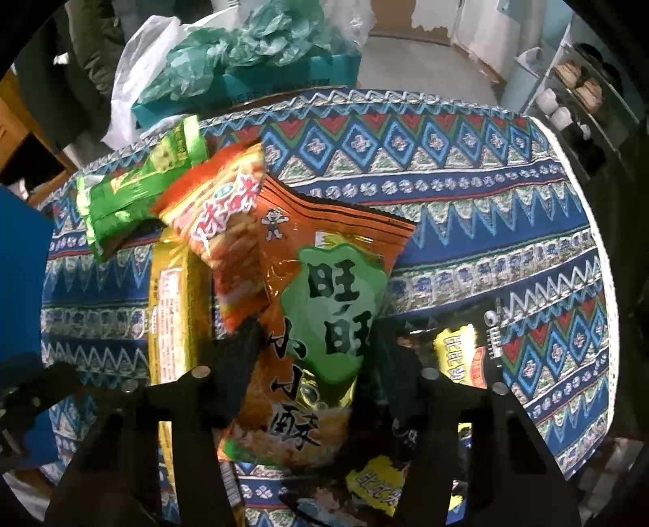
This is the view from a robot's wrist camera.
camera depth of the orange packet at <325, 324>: 10 cm
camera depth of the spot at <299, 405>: 10 cm
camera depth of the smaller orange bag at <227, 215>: 12 cm
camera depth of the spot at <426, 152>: 18 cm
